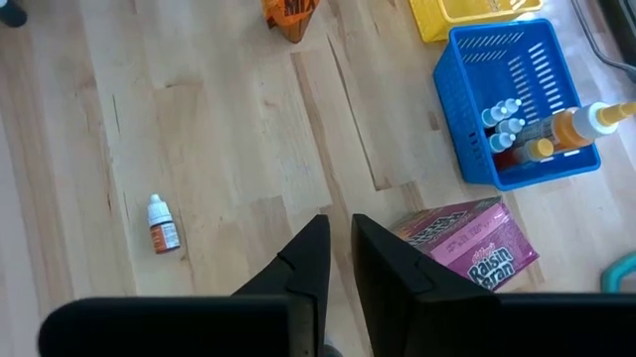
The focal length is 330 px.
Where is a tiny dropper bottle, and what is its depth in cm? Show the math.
Pixel: (162, 223)
Endpoints: (155, 195), (168, 251)
Span in pixels = sqrt((168 - 155)**2 + (251 - 195)**2) = 57 px
True span ~ 4.8 cm
Distance from the camera = focal length * true span / span in pixels = 330 * 4.8 / 57 = 27.8 cm
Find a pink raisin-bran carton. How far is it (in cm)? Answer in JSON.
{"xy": [478, 243], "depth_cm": 18.2}
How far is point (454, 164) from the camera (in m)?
0.328
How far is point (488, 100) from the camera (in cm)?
34.3
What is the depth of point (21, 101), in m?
0.271
